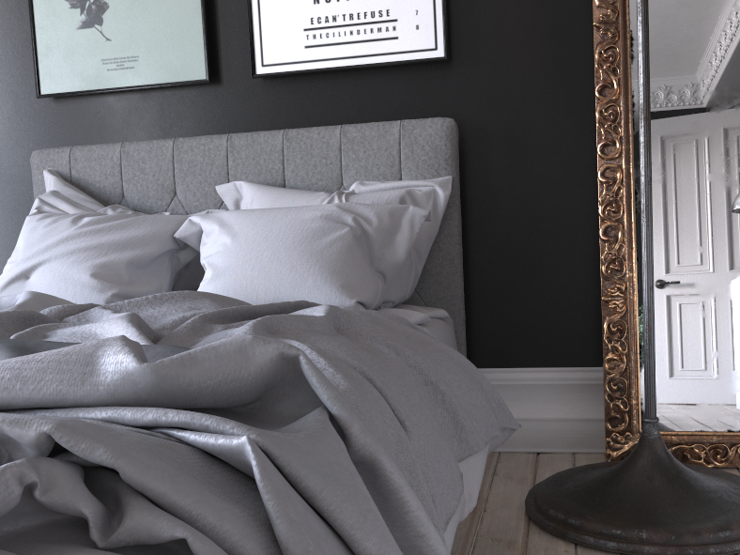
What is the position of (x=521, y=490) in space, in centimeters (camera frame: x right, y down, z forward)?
(51, 72, 277)

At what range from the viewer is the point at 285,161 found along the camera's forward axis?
10.6 feet

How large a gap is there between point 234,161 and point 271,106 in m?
0.30

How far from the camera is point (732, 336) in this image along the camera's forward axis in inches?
114

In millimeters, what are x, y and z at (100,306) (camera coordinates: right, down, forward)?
(-718, 78, 2232)

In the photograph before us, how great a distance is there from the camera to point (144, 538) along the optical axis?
2.71ft

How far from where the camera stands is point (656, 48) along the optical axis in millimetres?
2963

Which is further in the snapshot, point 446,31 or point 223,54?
point 223,54

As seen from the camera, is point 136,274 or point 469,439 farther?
point 136,274

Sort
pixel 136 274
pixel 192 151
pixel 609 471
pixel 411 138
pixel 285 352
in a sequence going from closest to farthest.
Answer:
pixel 285 352 → pixel 609 471 → pixel 136 274 → pixel 411 138 → pixel 192 151

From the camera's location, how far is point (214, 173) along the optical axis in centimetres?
329

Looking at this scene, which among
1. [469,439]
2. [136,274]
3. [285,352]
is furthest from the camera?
[136,274]

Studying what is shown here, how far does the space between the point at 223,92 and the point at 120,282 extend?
1020 mm

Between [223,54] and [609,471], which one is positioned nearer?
[609,471]

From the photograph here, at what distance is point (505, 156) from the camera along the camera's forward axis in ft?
10.5

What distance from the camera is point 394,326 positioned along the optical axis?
2261 mm

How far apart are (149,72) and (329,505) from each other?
9.37 feet

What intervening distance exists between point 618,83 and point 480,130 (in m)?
0.53

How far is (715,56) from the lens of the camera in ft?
9.57

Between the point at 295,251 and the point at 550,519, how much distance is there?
112 cm

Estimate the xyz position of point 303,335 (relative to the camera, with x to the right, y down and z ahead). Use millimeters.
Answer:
(-149, 132, 1877)

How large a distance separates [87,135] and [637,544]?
107 inches

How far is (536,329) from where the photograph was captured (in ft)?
10.6
